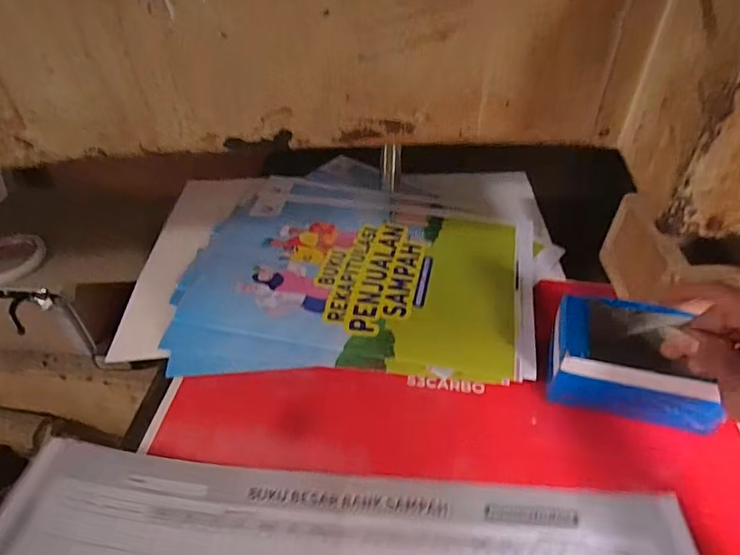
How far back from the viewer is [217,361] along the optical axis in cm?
42.9

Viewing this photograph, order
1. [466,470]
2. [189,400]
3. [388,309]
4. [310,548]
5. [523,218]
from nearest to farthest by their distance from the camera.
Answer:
1. [310,548]
2. [466,470]
3. [189,400]
4. [388,309]
5. [523,218]

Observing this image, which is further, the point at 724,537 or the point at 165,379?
the point at 165,379

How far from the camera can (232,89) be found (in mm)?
349

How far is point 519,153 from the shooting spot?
651mm

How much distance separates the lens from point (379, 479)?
36.1cm

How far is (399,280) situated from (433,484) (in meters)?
0.201

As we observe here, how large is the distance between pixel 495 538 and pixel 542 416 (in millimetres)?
106

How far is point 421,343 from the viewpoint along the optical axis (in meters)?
0.442

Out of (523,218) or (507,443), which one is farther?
(523,218)

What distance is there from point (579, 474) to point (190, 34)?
1.341 feet

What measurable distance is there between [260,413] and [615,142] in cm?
33.5

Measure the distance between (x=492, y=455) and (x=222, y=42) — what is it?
0.352 meters

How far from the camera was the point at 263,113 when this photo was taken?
0.362m

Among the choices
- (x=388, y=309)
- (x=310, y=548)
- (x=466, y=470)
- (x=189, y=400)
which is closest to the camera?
(x=310, y=548)

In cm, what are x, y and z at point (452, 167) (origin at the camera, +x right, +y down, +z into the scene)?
(11.2, -15.1, 68.5)

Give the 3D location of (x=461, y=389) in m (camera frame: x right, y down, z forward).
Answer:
(0.076, 0.094, 0.420)

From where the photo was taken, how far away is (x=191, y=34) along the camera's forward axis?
32.2 cm

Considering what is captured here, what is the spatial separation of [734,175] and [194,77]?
1.084 feet

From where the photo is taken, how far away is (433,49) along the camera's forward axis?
32.0cm

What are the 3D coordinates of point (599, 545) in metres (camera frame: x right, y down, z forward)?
(0.148, 0.174, 0.332)

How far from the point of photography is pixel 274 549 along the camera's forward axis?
32.7 centimetres
